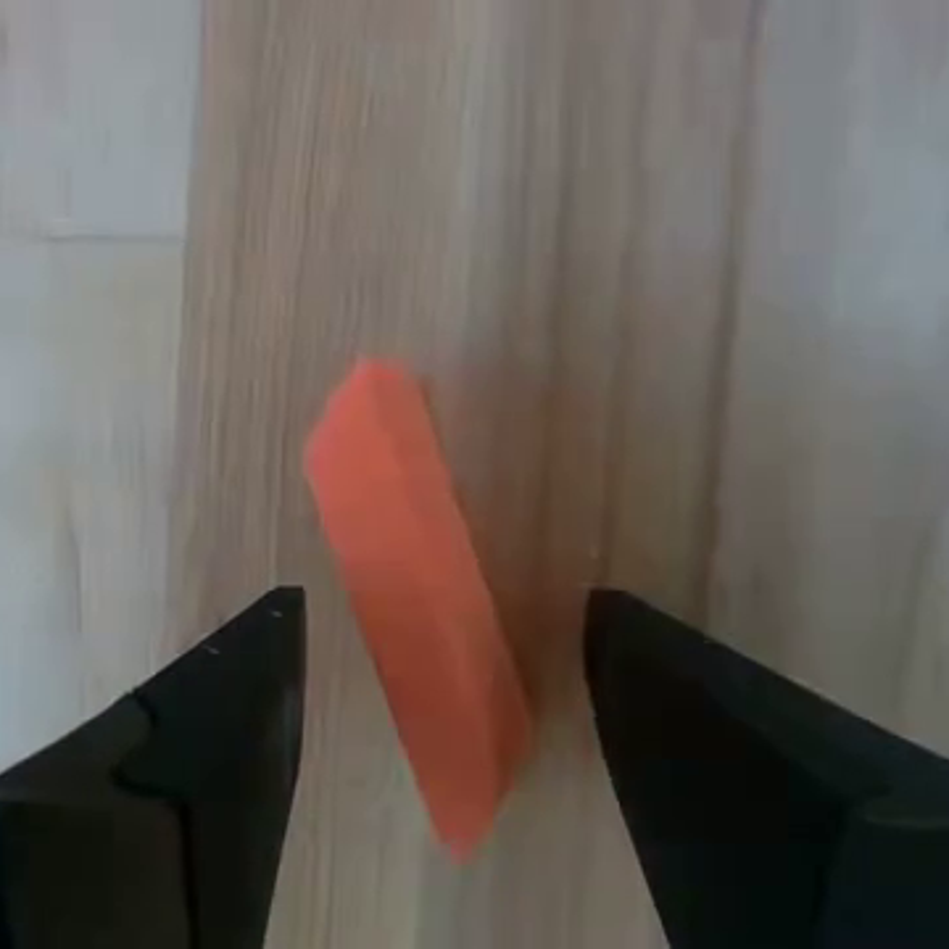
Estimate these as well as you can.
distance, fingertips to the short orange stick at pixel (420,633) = 0.6 cm
